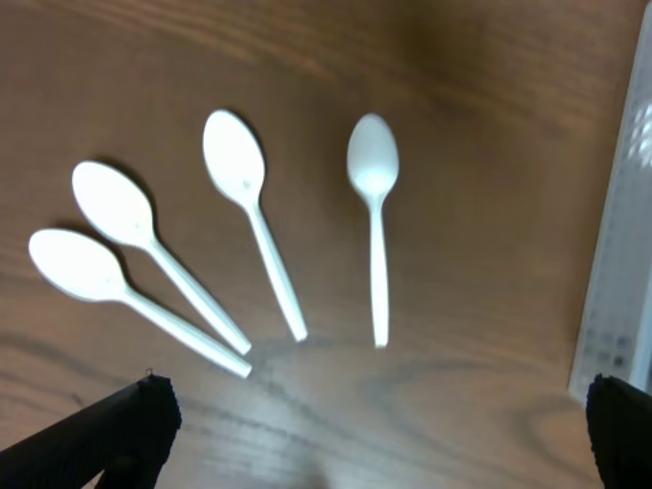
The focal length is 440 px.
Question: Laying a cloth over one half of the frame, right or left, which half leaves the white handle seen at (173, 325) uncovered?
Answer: right

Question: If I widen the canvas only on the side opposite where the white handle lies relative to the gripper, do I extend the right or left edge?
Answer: right

